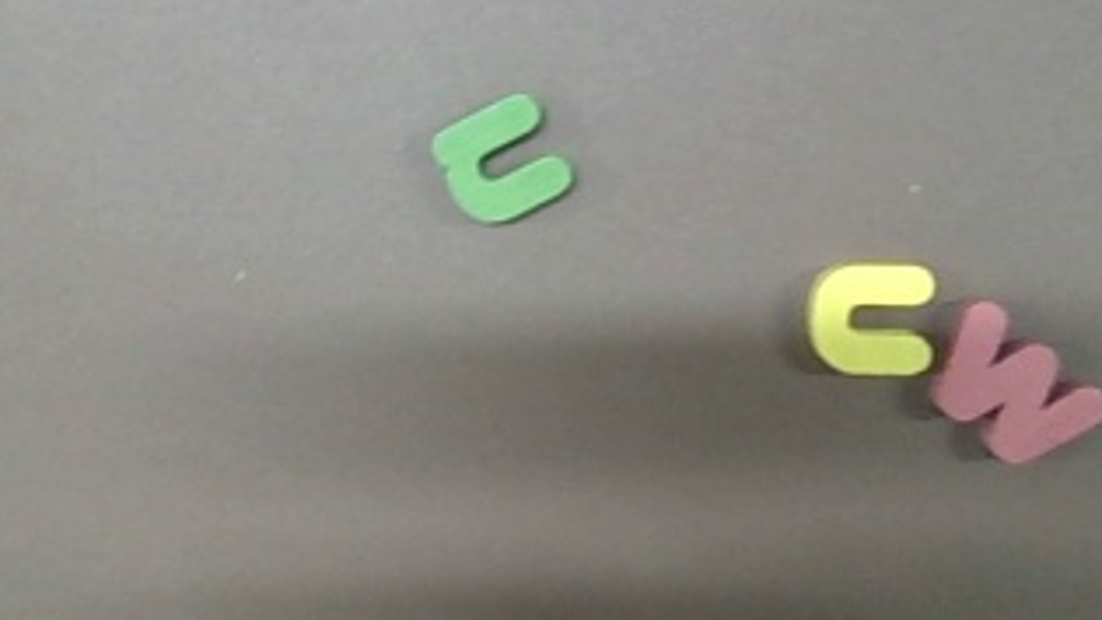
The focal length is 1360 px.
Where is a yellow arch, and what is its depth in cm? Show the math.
Location: (837, 320)
Opposite edges: (872, 264), (872, 373)
Span in the image = 373 - 264 = 109 px
Real span ~ 2.3 cm
Depth = focal length * real span / span in the image = 1360 * 2.3 / 109 = 28.7 cm
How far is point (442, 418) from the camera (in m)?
0.29
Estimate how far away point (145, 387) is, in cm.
30.0
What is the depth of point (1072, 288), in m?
0.28
